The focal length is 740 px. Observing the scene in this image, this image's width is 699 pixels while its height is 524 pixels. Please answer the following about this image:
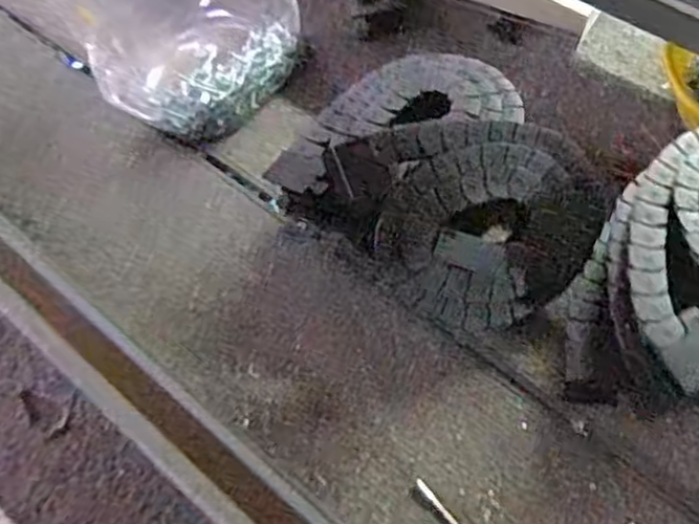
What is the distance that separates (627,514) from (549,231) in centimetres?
17.8

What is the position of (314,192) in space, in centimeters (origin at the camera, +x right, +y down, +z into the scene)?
(-1.9, -4.7, 52.3)

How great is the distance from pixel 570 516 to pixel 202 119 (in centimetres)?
41.9

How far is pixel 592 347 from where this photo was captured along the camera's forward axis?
450mm

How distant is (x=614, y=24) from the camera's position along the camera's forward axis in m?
0.63

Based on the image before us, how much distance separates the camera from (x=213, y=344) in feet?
1.81

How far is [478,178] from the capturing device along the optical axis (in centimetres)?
45.8

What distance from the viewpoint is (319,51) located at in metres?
0.69

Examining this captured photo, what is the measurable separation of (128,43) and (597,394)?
517mm

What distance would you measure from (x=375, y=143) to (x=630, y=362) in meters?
0.21

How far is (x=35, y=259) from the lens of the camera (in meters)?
0.49

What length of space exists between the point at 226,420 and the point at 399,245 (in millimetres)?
164

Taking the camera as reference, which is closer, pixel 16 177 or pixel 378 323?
pixel 378 323

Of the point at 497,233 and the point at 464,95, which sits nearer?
the point at 497,233

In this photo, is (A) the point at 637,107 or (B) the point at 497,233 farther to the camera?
(A) the point at 637,107

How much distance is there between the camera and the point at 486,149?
1.513ft

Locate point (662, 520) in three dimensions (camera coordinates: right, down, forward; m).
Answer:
(0.182, 0.151, 0.404)

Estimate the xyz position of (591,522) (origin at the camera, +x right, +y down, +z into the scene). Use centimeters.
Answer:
(14.2, 15.3, 41.5)

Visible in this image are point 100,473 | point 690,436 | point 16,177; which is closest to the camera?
point 690,436

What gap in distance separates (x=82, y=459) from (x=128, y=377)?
11.5cm

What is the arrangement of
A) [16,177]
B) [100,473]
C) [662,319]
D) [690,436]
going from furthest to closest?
1. [16,177]
2. [100,473]
3. [690,436]
4. [662,319]

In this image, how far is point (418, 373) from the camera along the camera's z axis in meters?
0.49

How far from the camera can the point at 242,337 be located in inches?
21.68
